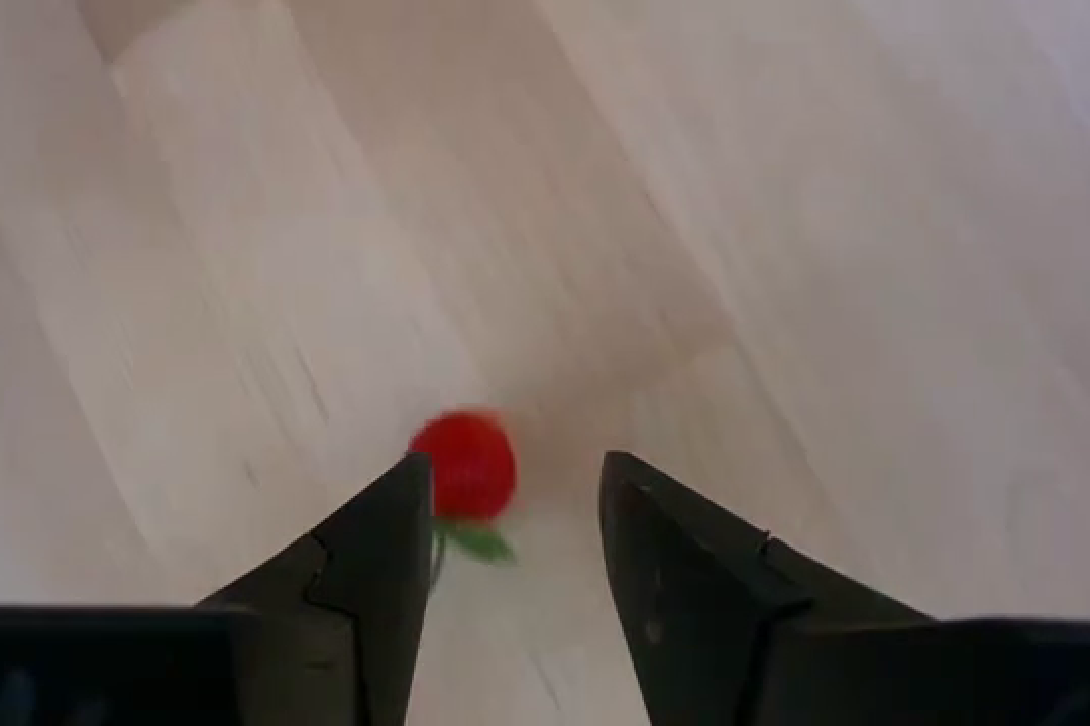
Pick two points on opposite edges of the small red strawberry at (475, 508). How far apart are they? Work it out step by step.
Real size ≈ 3.2 cm
Edge pixels: (450, 411), (490, 561)
Size in the image = sqrt((490 - 450)^2 + (561 - 411)^2) = 155 px
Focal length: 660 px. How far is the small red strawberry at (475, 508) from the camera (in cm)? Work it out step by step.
Distance = focal length * real size / size in the image = 660 * 3.2 / 155 = 13.6 cm
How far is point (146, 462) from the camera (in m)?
0.158
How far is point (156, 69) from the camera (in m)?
0.159
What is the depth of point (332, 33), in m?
0.147
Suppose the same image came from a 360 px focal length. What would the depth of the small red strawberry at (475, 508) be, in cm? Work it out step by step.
Distance = focal length * real size / size in the image = 360 * 3.2 / 155 = 7.4 cm
